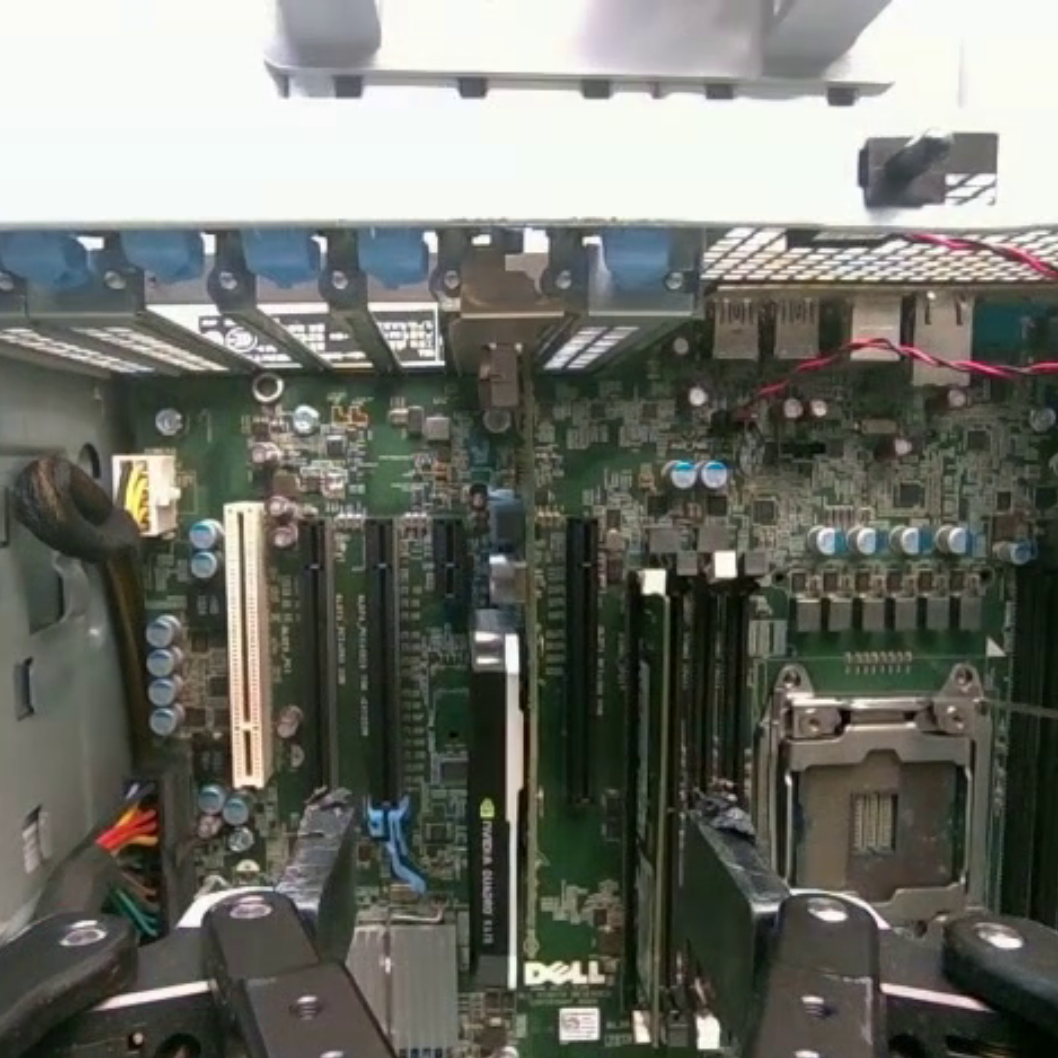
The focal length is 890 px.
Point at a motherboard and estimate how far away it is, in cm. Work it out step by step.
Pixel: (644, 592)
Edges: (150, 689), (1014, 678)
Apparent size = √((1014 - 150)² + (689 - 678)²) = 864 px
Actual size ≈ 27.2 cm
Depth = focal length × actual size / apparent size = 890 × 27.2 / 864 = 28.0 cm
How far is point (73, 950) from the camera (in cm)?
8.8
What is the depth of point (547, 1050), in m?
0.291
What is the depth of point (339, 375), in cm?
26.9
